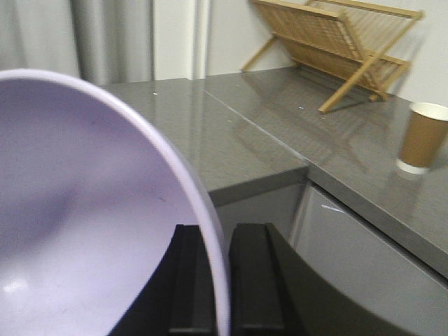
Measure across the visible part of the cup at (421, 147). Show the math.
Physical size ≈ 15.0 cm
Edges: (415, 174), (432, 104)
Size in the image = √((432 - 415)² + (174 - 104)²) = 72 px
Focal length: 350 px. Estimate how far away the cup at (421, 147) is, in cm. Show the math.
Depth = focal length · physical size / size in the image = 350 · 15.0 / 72 = 72.9 cm
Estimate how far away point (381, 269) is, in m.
0.666
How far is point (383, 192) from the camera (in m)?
0.674
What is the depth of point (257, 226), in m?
0.115
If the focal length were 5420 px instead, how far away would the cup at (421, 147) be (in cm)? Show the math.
Depth = focal length · physical size / size in the image = 5420 · 15.0 / 72 = 1129.2 cm
